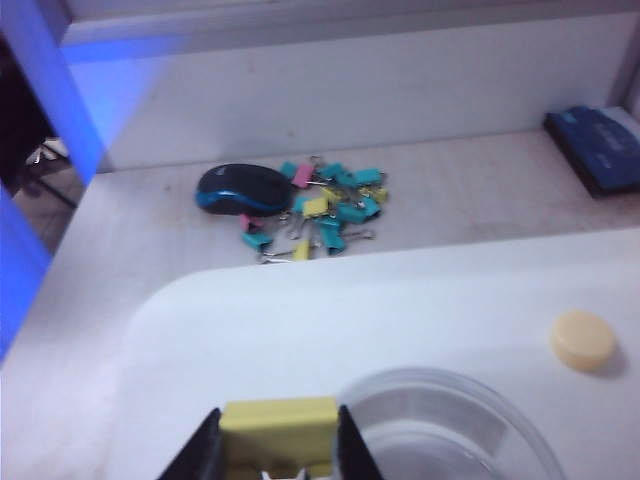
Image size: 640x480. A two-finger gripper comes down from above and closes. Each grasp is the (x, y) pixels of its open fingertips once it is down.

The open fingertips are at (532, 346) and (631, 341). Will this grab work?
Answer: Yes

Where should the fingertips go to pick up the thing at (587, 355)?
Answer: [[532, 317], [630, 367]]

